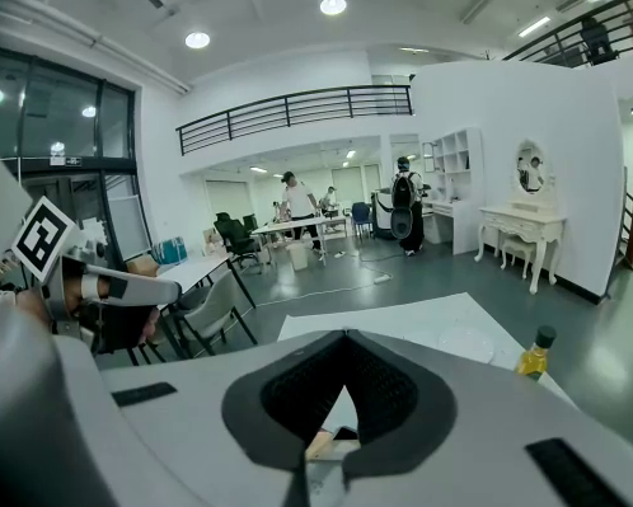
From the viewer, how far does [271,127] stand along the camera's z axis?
3918mm

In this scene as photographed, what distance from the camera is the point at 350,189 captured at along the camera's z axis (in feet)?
15.655

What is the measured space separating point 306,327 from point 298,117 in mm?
4561

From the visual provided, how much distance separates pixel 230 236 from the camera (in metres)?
3.585

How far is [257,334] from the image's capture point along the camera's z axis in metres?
1.895

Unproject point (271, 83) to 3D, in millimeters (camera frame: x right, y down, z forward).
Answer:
(-1184, -3815, 3470)

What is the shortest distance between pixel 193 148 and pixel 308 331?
5.550 metres

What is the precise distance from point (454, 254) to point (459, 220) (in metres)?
0.520

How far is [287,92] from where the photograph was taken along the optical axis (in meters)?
3.536

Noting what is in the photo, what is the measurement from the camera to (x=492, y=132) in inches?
60.67

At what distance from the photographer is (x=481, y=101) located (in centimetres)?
150.7

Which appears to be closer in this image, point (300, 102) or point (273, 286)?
point (273, 286)

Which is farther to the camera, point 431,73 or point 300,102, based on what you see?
point 300,102

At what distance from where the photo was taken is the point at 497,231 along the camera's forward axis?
6.001 feet

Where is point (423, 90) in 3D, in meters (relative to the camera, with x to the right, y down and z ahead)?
(1.963, -3.154, 2.592)

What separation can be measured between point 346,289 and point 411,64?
5.337m

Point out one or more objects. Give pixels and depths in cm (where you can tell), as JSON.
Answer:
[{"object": "handle", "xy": [317, 445]}, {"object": "plate", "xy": [467, 346], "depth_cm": 40.7}, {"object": "bottle", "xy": [534, 353]}, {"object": "table", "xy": [384, 319], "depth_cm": 62.6}]

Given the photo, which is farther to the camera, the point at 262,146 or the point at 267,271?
the point at 262,146
